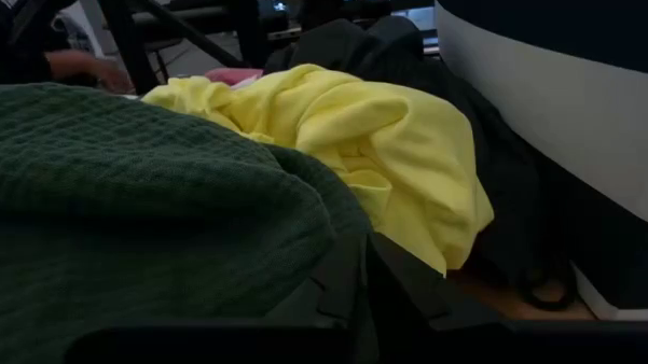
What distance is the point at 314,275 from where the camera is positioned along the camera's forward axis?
76mm

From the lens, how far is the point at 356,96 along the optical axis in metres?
0.19

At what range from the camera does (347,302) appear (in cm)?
6.4

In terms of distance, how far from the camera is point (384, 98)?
0.17 m

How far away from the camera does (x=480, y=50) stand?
0.25 meters

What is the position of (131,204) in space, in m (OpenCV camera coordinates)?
(-0.057, 0.007, 0.103)

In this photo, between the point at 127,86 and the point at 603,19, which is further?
the point at 127,86

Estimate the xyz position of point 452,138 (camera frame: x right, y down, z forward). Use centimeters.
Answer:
(6.4, -2.2, 17.4)

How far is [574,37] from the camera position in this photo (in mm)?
161

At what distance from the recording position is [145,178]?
0.10 meters

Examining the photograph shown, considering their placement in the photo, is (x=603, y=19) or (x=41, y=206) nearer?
(x=41, y=206)

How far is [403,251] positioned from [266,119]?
0.564 ft

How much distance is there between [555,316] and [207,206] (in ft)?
0.74

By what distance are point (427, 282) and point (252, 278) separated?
0.06 m

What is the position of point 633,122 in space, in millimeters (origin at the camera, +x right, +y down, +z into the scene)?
(131, -25, 145)

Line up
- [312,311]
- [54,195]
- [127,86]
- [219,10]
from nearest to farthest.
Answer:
[312,311], [54,195], [127,86], [219,10]

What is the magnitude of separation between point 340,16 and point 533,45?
0.36 meters

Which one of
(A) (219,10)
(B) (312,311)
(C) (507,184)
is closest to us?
(B) (312,311)

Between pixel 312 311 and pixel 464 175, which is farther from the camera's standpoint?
pixel 464 175

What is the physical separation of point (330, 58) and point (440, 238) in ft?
0.61

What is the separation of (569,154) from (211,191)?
0.620ft

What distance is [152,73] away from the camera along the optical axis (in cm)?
70.3

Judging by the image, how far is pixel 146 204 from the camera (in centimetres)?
10.4
